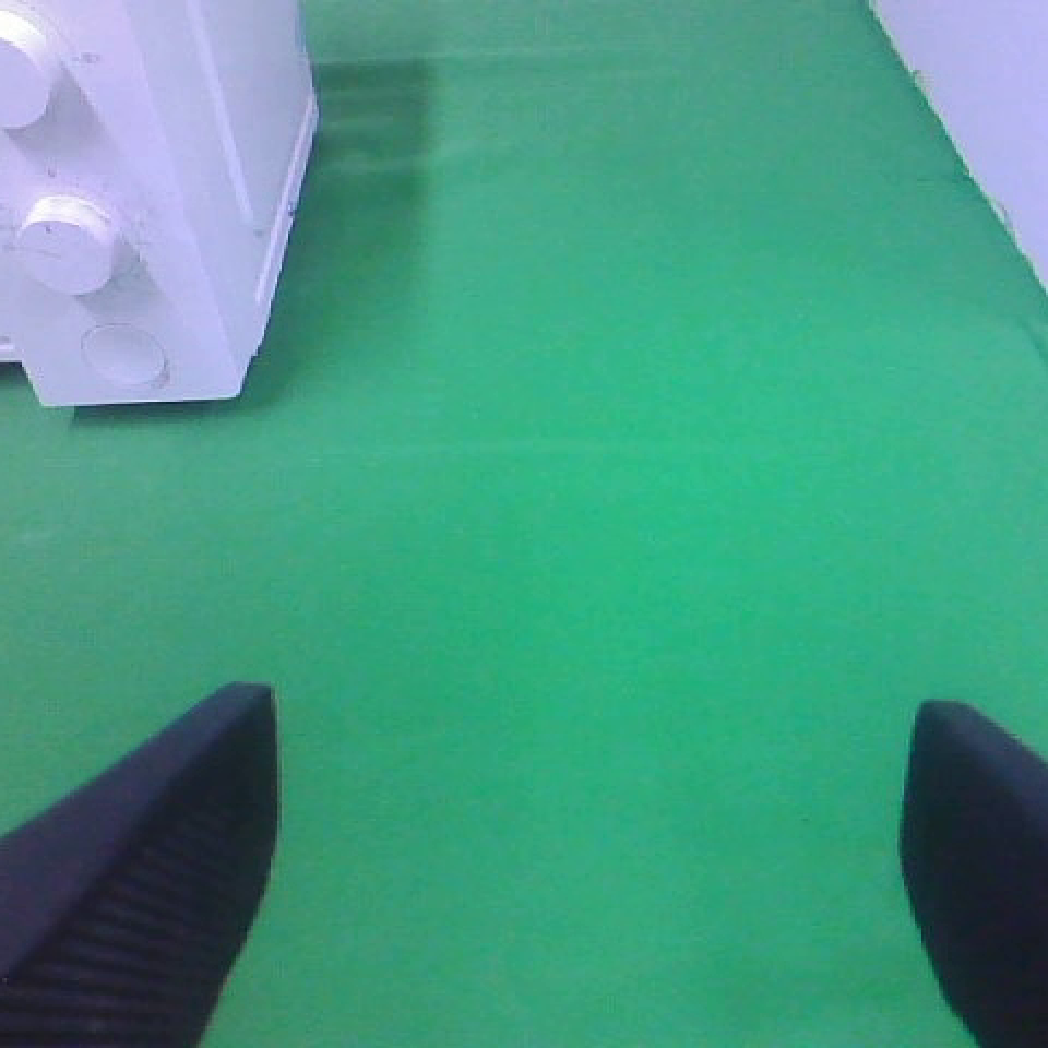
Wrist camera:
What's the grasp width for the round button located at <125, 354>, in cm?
3.5 centimeters.
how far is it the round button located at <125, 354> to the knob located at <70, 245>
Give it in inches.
2.7 inches.
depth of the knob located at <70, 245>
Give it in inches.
17.3 inches.
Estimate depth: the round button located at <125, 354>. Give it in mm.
498 millimeters.
